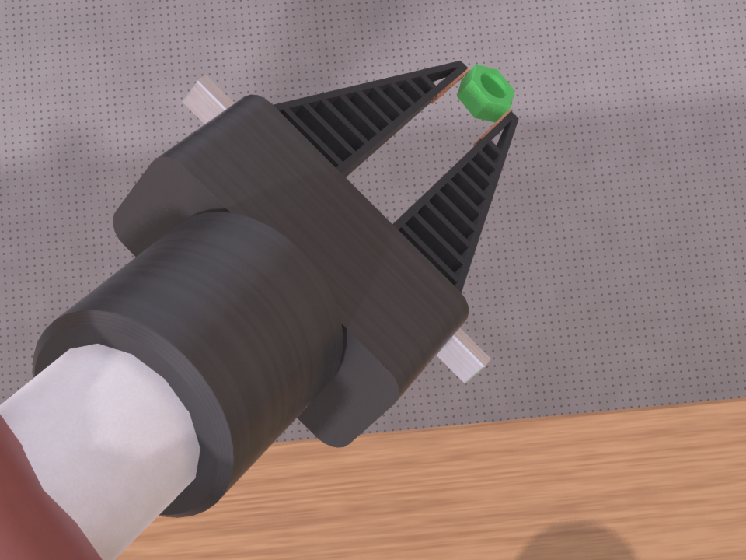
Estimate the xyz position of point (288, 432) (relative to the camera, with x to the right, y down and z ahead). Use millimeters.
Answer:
(-96, 172, 1686)

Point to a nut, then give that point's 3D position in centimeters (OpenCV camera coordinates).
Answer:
(486, 93), at (4.4, -7.2, 57.6)

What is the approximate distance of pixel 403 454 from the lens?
0.782 m

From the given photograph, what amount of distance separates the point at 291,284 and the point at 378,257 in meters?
0.051

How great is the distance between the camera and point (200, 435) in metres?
0.391

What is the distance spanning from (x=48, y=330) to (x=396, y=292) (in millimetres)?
112

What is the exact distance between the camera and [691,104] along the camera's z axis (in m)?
1.748

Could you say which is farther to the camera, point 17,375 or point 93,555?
point 17,375

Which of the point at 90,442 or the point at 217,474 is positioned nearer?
the point at 90,442

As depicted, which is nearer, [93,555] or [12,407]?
[93,555]

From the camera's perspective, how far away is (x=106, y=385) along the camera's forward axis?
14.89 inches

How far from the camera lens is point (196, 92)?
490 mm

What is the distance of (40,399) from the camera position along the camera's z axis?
37.2cm

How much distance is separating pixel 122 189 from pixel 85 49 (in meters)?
0.178

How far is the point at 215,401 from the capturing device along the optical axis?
0.386 m

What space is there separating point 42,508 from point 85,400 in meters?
0.038

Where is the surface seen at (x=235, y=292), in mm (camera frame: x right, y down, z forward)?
(-38, 4, 406)

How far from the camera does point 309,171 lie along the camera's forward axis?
0.469 m
